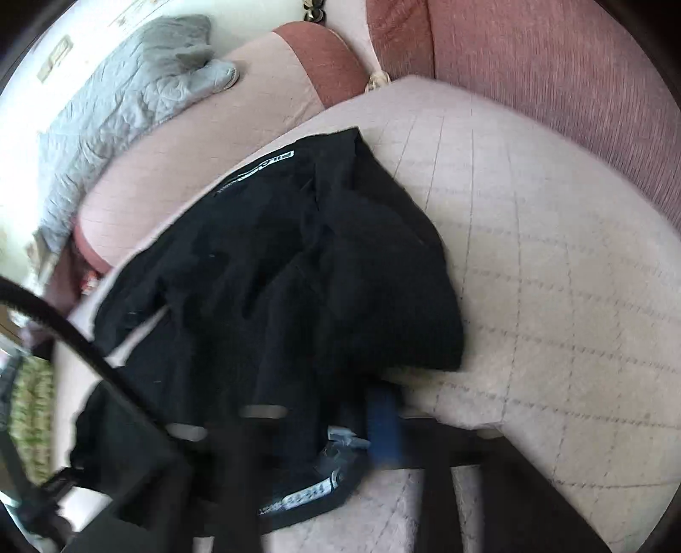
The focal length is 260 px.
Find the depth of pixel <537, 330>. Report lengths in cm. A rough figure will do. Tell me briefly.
Maybe 11 cm.

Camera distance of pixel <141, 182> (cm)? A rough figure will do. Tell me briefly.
About 41 cm from the camera.

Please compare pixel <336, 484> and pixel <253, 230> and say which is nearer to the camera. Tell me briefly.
Closer: pixel <336, 484>

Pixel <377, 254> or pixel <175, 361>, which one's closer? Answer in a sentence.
The nearer one is pixel <377, 254>.

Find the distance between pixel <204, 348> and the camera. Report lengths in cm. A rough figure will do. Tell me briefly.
About 17 cm from the camera.

